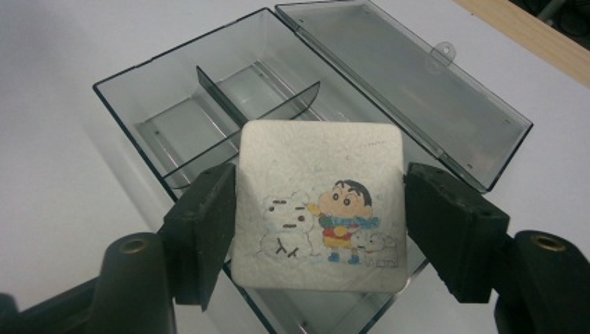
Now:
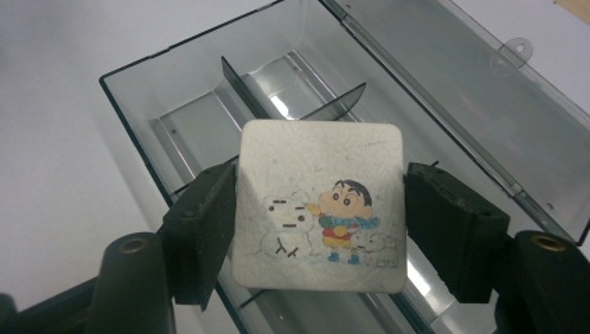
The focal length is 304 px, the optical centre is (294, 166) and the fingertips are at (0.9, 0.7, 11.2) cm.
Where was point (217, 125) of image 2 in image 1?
[197, 127]
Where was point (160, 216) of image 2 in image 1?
[159, 215]
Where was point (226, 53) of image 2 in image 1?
[200, 63]
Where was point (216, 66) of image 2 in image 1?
[191, 74]
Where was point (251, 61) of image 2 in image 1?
[221, 70]
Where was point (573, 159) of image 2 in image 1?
[492, 133]
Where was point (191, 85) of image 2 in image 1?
[171, 92]
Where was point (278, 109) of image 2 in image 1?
[250, 109]
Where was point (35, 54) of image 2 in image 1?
[23, 73]
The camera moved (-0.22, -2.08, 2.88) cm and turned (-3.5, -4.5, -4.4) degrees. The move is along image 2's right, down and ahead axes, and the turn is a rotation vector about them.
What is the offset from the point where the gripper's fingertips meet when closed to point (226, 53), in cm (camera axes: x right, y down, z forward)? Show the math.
Match in image 1: (200, 63)
Lens distortion: small
Corrected for the turn = (200, 63) rotated by (3.5, 4.5, 4.4) degrees = (233, 38)
Disparity in y = 38 - 53 = -15 px
Pixels from centre = 38 - 166 = -128 px
Depth = (focal length × move down - pixels from centre × move ahead) / disparity = (304 × (-2.08) - (-128) × 2.88) / (-15) = (-632.32 - (-368.64)) / (-15) = -263.68 / (-15) = 17.6 cm
Right of the camera = (x - centre x) × depth / focal length = (226 - 294) × 17.6 / 304 = -3.9 cm
Down from the camera = (y - centre y) × depth / focal length = (53 - 166) × 17.6 / 304 = -6.5 cm
From the fingertips = (right, down, depth) - fingertips = (-3.9, -6.5, 17.6) - (0.9, 0.7, 11.2) = (-4.8, -7.2, 6.4) cm
If I closed now, would that point be between the fingertips? no
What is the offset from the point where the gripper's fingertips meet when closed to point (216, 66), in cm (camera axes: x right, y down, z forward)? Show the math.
Match in image 1: (191, 74)
Lens distortion: small
Corrected for the turn = (191, 74) rotated by (3.5, 4.5, 4.4) degrees = (223, 49)
Disparity in y = 49 - 66 = -17 px
Pixels from centre = 49 - 166 = -117 px
Depth = (focal length × move down - pixels from centre × move ahead) / disparity = (304 × (-2.08) - (-117) × 2.88) / (-17) = (-632.32 - (-336.96)) / (-17) = -295.36 / (-17) = 17.4 cm
Right of the camera = (x - centre x) × depth / focal length = (216 - 294) × 17.4 / 304 = -4.5 cm
Down from the camera = (y - centre y) × depth / focal length = (66 - 166) × 17.4 / 304 = -5.7 cm
From the fingertips = (right, down, depth) - fingertips = (-4.5, -5.7, 17.4) - (0.9, 0.7, 11.2) = (-5.4, -6.4, 6.2) cm
If I closed now, would that point be between the fingertips? no
